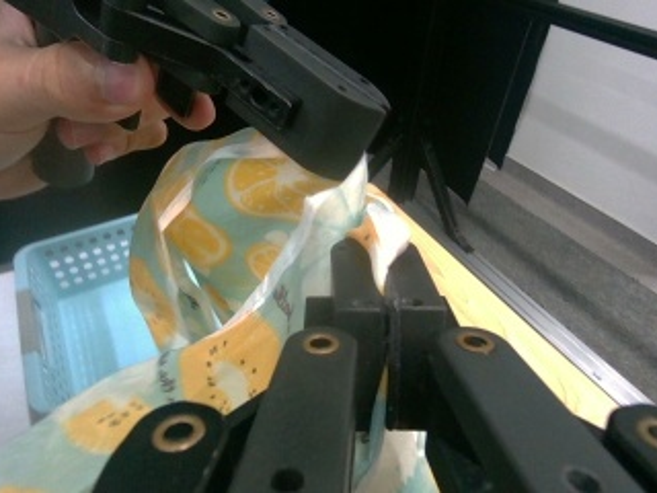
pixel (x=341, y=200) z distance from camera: 120 millimeters
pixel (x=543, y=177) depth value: 1768 millimeters
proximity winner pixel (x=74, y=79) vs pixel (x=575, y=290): pixel (x=74, y=79)
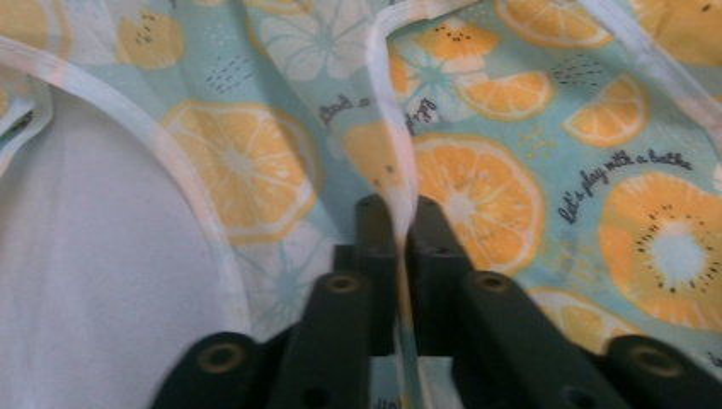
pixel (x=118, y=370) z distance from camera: 104 millimeters
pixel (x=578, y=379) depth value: 48 millimeters
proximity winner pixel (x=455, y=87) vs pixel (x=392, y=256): pixel (x=392, y=256)
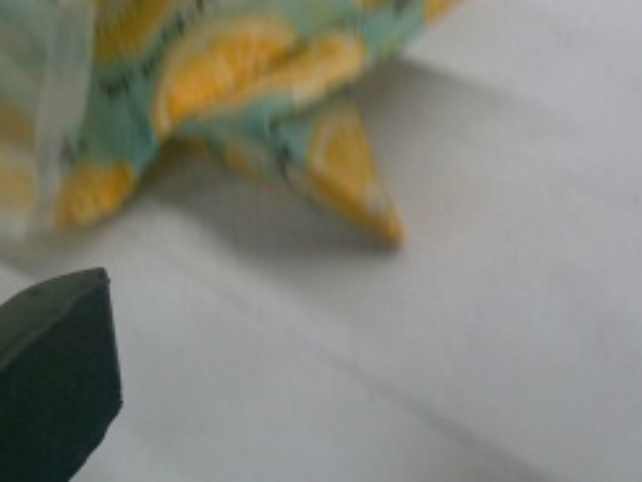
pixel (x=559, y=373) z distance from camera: 147 millimeters
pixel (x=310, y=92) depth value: 150 millimeters
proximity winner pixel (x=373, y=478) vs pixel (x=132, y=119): pixel (x=373, y=478)
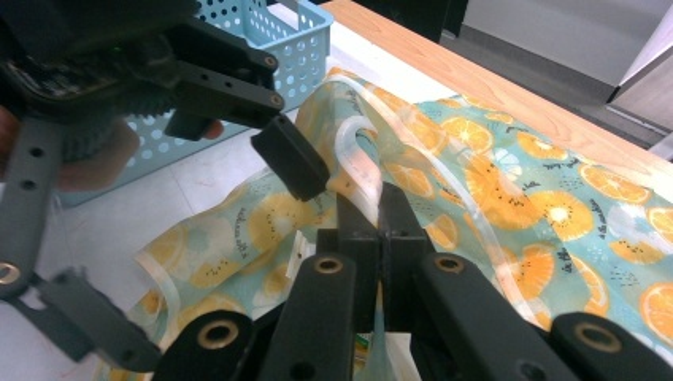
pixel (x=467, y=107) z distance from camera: 354 millimeters
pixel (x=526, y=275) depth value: 228 millimeters
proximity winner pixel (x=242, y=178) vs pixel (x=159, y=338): pixel (x=159, y=338)
